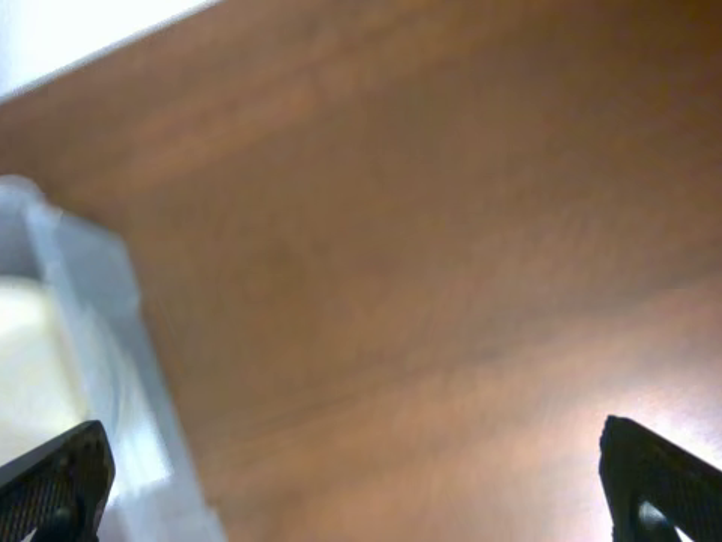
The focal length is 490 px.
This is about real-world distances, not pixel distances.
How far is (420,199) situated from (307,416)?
222 millimetres

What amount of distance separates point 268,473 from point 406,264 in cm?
22.8

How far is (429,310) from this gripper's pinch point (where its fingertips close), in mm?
350

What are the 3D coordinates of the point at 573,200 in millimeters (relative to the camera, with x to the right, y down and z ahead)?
(187, -62, 435)

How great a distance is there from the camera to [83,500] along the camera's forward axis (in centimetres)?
8.5

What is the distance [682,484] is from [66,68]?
1.920 feet

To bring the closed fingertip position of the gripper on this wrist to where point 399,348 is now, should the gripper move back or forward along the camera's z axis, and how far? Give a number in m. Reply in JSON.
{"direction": "forward", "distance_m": 0.345}

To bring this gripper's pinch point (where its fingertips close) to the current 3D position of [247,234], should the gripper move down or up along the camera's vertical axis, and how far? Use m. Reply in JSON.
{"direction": "up", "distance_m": 0.069}

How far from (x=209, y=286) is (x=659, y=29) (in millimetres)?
469

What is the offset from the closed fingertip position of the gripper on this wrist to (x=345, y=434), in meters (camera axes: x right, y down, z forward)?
(-0.011, 0.112, 0.344)

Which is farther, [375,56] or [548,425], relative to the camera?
[375,56]

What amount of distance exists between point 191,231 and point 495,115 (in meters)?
0.302

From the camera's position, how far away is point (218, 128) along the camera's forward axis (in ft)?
1.526

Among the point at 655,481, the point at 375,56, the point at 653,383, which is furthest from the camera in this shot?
the point at 375,56

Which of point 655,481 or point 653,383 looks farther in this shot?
point 653,383

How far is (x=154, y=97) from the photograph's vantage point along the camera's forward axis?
0.472 meters

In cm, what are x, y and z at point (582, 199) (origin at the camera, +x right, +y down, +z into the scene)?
(19.5, -6.3, 43.5)

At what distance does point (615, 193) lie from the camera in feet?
1.420

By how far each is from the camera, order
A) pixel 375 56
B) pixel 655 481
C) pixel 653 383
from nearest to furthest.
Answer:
1. pixel 655 481
2. pixel 653 383
3. pixel 375 56

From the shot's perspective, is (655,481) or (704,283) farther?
(704,283)

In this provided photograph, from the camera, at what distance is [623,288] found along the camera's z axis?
0.428 meters

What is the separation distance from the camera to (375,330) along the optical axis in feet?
1.451

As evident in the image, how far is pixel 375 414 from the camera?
438mm

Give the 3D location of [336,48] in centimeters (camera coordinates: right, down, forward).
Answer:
(-2.4, -21.0, 46.0)

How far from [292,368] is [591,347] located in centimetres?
26.4

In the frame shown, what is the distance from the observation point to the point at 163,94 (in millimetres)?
472

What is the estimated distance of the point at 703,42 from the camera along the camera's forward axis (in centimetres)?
43.5
